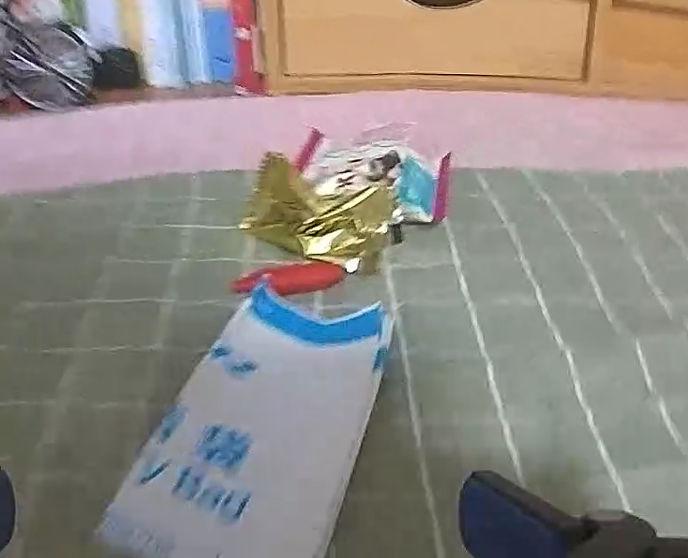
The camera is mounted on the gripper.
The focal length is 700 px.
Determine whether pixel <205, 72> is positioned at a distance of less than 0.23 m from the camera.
no
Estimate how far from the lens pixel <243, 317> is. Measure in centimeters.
25.6 cm
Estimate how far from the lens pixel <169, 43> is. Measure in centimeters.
49.8 cm
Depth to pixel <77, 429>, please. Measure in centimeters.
21.0 cm
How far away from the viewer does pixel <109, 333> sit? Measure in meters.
0.250 m
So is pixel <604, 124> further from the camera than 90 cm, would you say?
no
